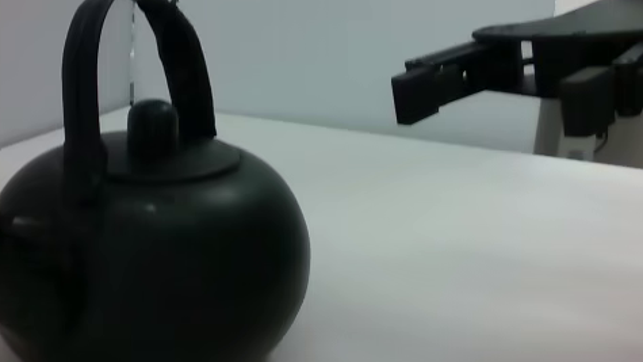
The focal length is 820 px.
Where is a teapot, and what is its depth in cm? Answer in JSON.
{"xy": [146, 266], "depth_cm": 28.7}
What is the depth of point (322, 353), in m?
0.36
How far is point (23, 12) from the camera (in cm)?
67.9
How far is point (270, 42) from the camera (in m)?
0.81
